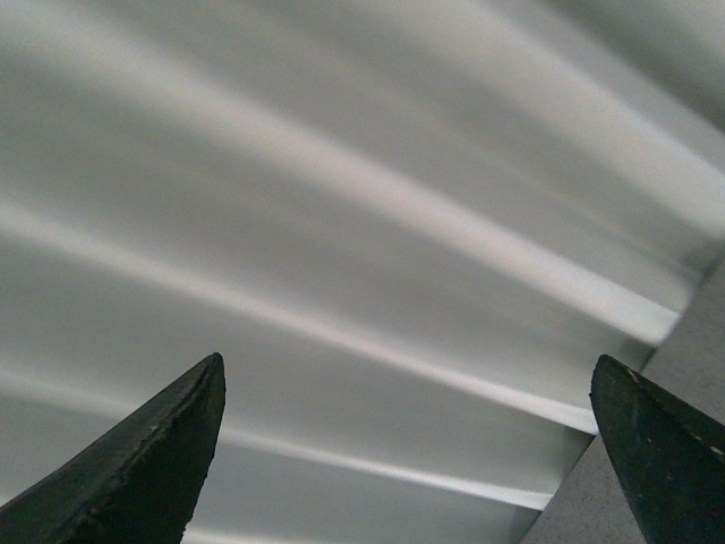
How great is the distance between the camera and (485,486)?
584 mm

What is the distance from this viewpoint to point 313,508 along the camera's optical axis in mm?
536

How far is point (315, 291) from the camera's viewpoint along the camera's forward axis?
1.448 feet

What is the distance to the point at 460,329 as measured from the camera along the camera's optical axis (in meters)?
0.493

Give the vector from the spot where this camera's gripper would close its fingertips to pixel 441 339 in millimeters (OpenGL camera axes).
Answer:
(77, -44, -386)

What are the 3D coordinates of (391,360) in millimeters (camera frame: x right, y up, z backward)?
(31, -87, -479)

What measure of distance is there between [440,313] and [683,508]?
1.339ft

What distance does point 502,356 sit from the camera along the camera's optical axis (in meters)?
0.518

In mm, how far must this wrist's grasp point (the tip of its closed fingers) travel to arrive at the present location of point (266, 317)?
350

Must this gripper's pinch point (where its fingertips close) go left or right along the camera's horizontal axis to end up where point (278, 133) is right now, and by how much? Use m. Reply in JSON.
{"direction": "left", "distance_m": 0.080}

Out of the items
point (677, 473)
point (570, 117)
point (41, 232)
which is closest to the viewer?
point (677, 473)

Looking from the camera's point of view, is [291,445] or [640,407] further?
[291,445]

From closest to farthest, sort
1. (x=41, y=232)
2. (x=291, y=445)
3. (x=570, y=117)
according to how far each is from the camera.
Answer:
(x=41, y=232) < (x=570, y=117) < (x=291, y=445)

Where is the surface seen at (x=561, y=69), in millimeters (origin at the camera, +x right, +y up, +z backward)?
(175, 183, -393)

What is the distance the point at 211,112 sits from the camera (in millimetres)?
369

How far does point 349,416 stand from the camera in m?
0.498

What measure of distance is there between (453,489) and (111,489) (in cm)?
58.5

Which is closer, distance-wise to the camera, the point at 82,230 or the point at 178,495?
the point at 178,495

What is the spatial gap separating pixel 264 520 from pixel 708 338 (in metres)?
0.559

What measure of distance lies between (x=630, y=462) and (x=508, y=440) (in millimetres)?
538

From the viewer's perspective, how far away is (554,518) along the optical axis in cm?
60.1

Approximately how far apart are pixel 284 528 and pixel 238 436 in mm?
149

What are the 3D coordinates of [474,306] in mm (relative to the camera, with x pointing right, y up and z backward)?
(122, -30, -492)

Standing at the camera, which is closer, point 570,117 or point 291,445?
point 570,117

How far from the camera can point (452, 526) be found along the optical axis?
0.612m

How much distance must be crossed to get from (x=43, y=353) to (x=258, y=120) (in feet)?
0.912

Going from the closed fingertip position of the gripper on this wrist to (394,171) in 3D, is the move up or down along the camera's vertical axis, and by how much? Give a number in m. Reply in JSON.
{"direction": "up", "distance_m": 0.120}
